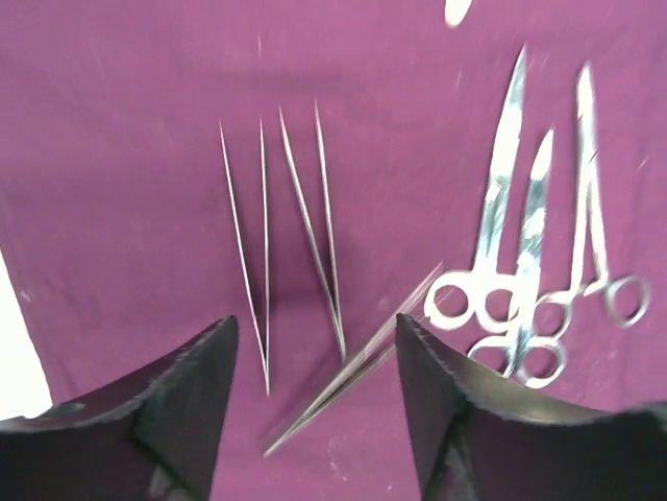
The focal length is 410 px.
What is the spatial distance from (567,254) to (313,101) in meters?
0.152

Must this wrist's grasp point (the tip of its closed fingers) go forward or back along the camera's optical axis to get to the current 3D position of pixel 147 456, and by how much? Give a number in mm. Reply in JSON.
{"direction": "back", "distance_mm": 73}

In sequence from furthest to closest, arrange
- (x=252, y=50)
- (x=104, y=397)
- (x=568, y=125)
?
1. (x=568, y=125)
2. (x=252, y=50)
3. (x=104, y=397)

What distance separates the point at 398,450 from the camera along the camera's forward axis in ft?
0.747

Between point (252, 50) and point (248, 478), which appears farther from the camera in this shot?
point (248, 478)

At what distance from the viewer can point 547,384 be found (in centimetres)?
23.1

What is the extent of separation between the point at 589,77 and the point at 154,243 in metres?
0.219

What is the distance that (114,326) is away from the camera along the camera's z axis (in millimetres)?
189

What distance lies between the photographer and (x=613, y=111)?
198mm

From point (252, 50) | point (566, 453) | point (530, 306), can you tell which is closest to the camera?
point (566, 453)

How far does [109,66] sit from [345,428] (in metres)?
0.205

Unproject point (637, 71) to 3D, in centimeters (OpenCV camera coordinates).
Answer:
(14.4, -8.8, 19.5)

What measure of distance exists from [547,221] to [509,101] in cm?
6.4

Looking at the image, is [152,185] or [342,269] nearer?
[152,185]

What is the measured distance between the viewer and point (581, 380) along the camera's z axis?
0.234m

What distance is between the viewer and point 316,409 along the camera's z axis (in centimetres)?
21.4

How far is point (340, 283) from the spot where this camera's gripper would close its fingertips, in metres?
0.054

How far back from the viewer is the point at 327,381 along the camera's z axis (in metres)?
0.212

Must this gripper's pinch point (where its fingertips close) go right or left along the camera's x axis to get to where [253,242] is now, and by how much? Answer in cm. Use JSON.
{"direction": "left", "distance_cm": 3.2}

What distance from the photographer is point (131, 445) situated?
0.228 ft

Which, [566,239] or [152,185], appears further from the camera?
[566,239]

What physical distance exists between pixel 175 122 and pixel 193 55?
29mm

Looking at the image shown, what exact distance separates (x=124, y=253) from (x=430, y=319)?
5.97 inches

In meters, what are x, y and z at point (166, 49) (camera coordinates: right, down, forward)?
(-0.072, -0.085, 0.167)

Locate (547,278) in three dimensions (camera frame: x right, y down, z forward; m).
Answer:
(0.110, 0.013, 0.215)

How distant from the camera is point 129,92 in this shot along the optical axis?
0.553 feet

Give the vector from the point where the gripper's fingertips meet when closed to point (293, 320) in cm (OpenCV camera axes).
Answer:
(-1.5, 0.9, 5.3)
